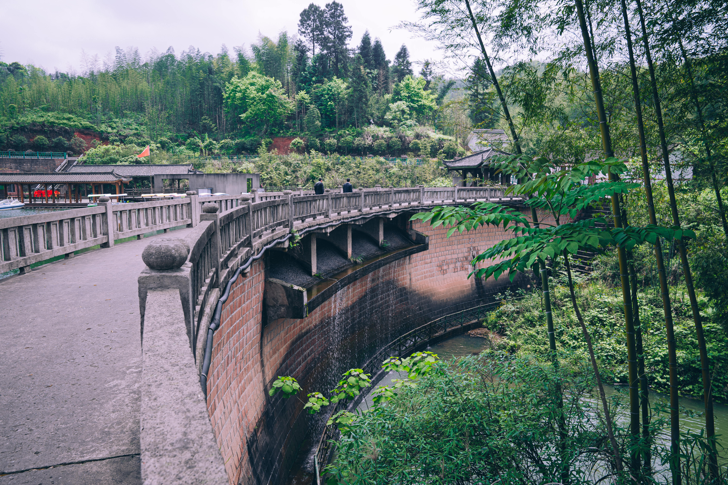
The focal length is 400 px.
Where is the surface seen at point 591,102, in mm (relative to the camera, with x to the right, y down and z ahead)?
(4207, -2584, 7457)

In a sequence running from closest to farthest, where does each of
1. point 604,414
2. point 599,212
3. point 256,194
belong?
point 604,414
point 256,194
point 599,212

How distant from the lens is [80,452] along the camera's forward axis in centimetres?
218

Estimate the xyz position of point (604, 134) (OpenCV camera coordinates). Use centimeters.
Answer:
(281, -127, 473)

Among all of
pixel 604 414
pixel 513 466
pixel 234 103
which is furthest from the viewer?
pixel 234 103

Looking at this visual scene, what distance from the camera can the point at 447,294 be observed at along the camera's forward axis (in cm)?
2059

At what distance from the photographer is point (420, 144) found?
43.5 m

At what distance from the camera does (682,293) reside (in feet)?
40.9

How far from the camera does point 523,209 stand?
24078 mm

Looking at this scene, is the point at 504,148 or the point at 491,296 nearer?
the point at 504,148

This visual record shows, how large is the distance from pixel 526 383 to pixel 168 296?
19.1ft

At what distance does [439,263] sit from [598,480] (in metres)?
16.0

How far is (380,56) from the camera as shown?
62281mm

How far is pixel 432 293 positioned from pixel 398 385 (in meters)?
12.0

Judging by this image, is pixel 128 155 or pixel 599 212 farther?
pixel 128 155

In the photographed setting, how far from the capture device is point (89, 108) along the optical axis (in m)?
61.7

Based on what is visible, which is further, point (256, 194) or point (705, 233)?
point (256, 194)

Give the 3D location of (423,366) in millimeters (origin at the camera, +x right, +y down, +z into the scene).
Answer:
(1122, 2359, 7680)

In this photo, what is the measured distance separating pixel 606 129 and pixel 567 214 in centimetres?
172

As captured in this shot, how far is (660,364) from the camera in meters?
12.6

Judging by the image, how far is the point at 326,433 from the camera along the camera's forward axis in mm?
10102

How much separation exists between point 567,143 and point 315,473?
27.4ft

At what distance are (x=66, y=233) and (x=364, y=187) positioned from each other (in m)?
23.7
